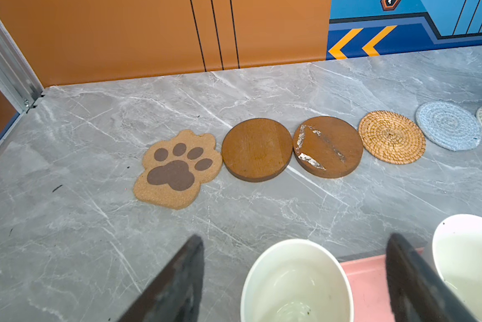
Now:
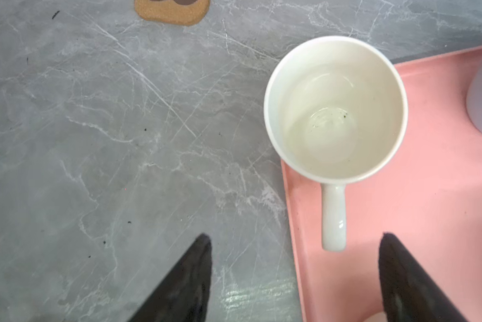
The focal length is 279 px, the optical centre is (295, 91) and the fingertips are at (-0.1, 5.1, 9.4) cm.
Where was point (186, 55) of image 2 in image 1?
[169, 238]
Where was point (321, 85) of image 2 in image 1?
[288, 280]
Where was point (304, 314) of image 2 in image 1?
out of view
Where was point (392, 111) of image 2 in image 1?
[343, 312]
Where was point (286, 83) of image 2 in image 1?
[260, 277]
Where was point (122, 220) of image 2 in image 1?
out of view
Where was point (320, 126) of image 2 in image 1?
out of view
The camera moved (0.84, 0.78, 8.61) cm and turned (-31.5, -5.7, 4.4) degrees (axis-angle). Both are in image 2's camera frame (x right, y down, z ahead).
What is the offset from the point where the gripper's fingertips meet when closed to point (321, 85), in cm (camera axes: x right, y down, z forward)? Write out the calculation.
In image 1: (288, 280)
Lens distortion: small, but non-square pixels can throw off triangulation
Depth ~ 21.7 cm
Right of the camera = (x - centre x) * depth / focal length = (321 - 295) * 21.7 / 279 = 2.0 cm
Down from the camera = (y - centre y) * depth / focal length = (85 - 91) * 21.7 / 279 = -0.5 cm
Offset = (right, down, depth) - fingertips = (2.0, -0.5, 21.7) - (-0.1, 5.1, 9.4) = (2.1, -5.6, 12.3) cm
If I closed now, would that point be between the fingertips? no
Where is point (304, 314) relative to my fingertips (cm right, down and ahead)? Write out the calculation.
In image 1: out of view, so can't triangulate
Depth ~ 20.8 cm
Right of the camera ~ 0.6 cm
Down from the camera ~ 15.5 cm
Offset = (right, down, depth) - fingertips = (0.6, 15.5, 20.8) - (-0.1, 5.1, 9.4) = (0.7, 10.4, 11.4) cm
If I closed now, would that point be between the fingertips? no
